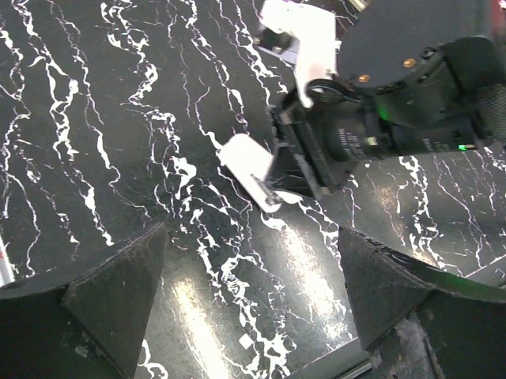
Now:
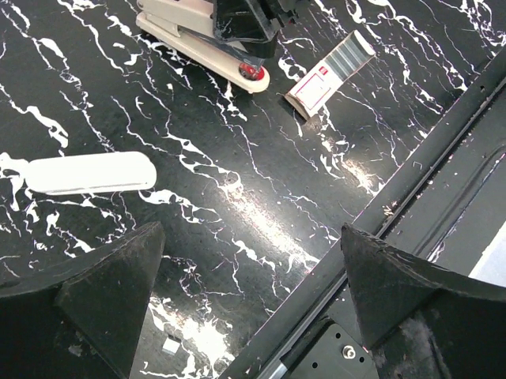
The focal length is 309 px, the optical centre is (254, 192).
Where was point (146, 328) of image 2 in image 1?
[231, 319]
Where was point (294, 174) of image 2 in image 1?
[383, 241]
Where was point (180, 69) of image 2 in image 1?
hidden
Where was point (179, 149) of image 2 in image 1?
hidden
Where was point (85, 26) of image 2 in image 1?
[263, 87]
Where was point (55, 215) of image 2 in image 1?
[200, 210]
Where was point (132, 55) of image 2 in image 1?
hidden
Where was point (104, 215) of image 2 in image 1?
[232, 223]
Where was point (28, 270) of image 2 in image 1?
[170, 243]
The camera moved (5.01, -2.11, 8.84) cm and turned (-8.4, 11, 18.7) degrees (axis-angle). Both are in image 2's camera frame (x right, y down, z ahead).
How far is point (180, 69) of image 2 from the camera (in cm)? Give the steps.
Match in image 1: hidden, so can't triangulate
Depth by eye ≈ 34.2 cm
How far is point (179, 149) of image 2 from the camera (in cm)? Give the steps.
Match in image 1: hidden, so can't triangulate
Depth by eye ≈ 33.2 cm
